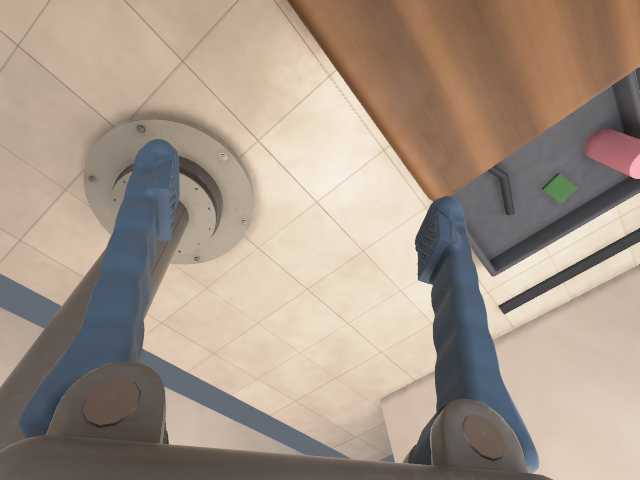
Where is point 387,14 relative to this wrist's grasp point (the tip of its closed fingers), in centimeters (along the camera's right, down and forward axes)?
(4.5, -10.6, 1.9)

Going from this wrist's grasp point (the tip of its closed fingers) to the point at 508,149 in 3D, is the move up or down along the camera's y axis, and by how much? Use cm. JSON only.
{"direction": "up", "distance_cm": 4.3}

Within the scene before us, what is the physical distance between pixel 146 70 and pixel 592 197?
1.63 meters

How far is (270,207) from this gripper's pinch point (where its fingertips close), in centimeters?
109.1

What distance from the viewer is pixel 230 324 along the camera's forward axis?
61.42 inches

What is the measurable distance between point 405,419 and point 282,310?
0.95m

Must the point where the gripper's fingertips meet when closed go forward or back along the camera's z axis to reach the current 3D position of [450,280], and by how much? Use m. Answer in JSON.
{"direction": "back", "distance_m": 0.046}

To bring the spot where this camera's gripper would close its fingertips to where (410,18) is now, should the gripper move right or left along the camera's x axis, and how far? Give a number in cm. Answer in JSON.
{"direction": "right", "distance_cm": 5.9}

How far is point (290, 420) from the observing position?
205.0 centimetres

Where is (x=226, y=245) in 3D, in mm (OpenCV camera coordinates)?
(-348, 20, 1267)

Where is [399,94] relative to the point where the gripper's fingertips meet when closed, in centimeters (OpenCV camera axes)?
(5.8, -7.1, 4.4)

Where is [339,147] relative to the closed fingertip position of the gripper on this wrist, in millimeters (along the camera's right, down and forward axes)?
(72, -289, 971)

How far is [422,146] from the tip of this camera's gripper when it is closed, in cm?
11.1

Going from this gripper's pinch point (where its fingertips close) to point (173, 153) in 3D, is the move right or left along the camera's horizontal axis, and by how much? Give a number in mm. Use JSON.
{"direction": "left", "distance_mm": 58}

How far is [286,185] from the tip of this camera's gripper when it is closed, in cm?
105.0

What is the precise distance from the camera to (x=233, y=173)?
1116 millimetres

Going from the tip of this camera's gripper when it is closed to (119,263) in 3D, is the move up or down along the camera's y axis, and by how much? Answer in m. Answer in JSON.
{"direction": "down", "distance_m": 0.029}

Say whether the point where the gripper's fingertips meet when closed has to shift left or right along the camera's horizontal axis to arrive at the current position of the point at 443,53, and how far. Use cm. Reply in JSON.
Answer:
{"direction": "right", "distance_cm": 8.2}

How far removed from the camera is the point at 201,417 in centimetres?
183.2

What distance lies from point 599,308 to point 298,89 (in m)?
1.65
